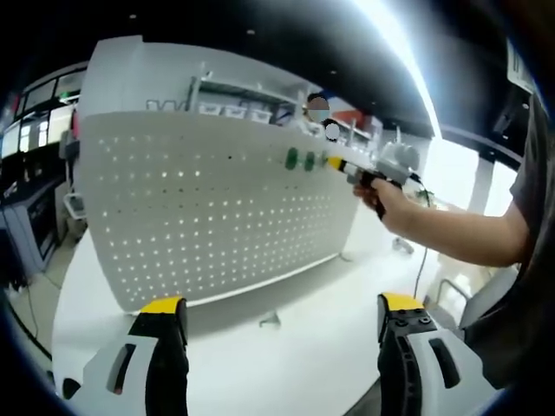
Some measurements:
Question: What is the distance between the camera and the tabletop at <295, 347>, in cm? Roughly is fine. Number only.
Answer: 29

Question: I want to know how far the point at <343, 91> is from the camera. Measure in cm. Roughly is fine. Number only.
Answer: 314

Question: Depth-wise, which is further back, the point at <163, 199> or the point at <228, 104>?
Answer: point at <228, 104>

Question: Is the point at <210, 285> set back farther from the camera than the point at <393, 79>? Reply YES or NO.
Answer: NO

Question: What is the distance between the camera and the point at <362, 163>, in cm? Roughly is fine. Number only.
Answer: 53

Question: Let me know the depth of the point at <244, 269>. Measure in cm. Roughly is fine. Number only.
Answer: 39

